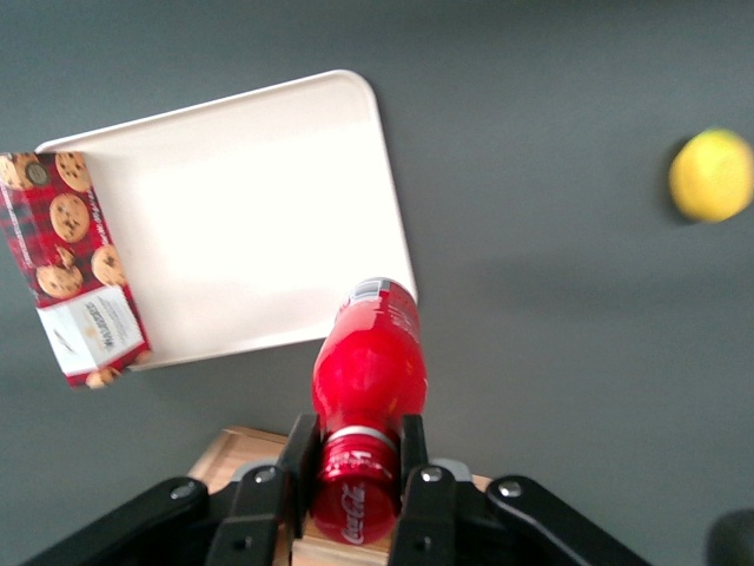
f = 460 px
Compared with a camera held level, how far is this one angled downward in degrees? 74 deg.
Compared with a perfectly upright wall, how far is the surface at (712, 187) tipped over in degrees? 79 deg.
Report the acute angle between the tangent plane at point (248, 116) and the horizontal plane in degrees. 0 deg.
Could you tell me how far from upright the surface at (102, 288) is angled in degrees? 12 deg.
